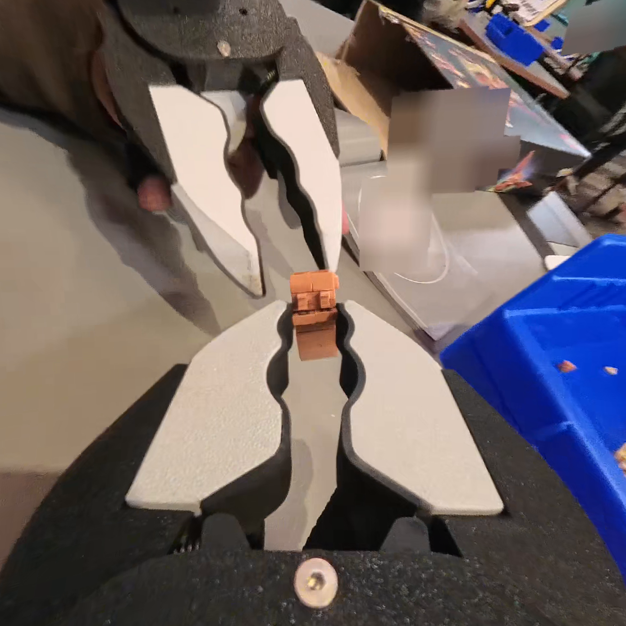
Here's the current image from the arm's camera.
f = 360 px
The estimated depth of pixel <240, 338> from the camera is 105 mm.
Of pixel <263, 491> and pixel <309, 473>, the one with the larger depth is pixel <309, 473>.
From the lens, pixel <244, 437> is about 74 mm away.
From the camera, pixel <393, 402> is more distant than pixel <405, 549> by 28 mm.
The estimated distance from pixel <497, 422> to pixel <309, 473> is 124 mm.
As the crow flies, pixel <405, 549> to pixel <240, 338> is 68 mm.
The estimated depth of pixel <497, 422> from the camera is 79 mm.
